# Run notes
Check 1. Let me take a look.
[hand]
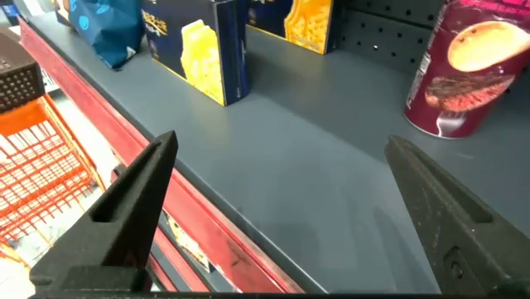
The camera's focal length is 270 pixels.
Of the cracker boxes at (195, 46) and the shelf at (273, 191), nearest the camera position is the shelf.
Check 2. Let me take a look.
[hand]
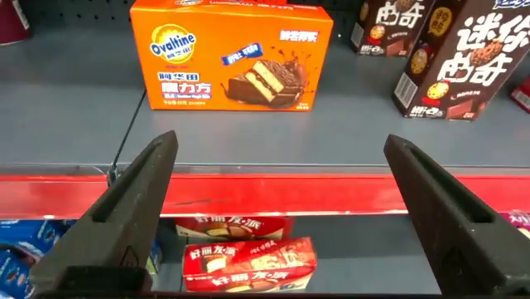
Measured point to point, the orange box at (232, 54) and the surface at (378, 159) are 6.7 inches apart.
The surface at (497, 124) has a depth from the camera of 12.6 inches.
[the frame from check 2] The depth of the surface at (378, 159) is 10.2 inches.
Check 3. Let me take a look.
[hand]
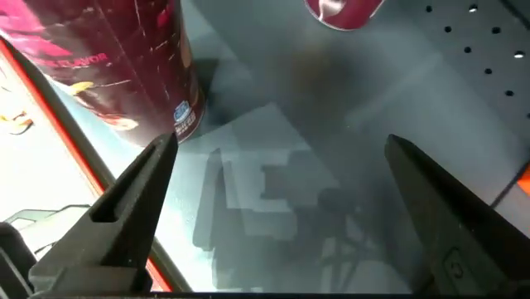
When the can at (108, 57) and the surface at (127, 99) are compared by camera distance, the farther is the surface at (127, 99).
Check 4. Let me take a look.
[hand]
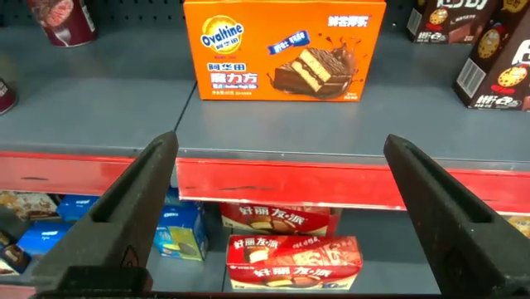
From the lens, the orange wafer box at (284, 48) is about 10.1 inches away.
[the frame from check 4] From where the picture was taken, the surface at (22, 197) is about 22.4 inches away.
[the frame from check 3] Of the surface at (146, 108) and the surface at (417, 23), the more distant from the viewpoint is the surface at (417, 23).
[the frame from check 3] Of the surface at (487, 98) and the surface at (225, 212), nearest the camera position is the surface at (225, 212).
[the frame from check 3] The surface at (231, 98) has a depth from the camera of 8.5 inches.
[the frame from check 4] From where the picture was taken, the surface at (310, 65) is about 10.5 inches away.
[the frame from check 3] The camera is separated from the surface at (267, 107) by 8.6 inches.
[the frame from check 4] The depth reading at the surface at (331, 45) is 9.9 inches.
